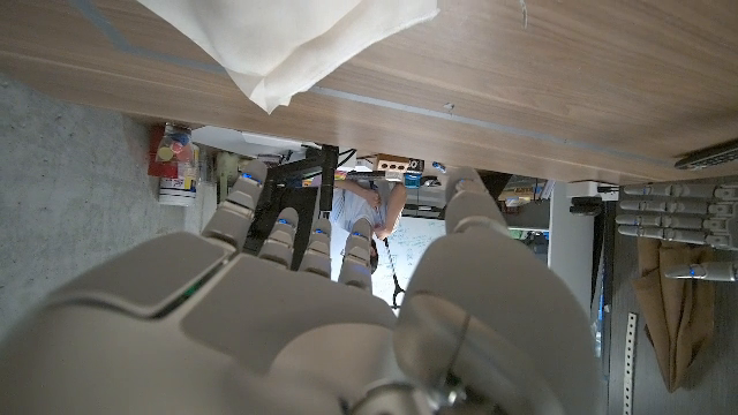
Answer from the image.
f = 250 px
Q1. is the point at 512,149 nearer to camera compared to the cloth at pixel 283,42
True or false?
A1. false

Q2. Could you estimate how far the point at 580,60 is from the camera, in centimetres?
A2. ~26 cm

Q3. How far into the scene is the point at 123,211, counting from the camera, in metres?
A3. ~0.75 m

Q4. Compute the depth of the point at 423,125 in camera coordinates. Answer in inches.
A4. ~18 in

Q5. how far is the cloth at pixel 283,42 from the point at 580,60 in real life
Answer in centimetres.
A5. ~30 cm

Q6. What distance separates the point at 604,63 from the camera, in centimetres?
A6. ~27 cm

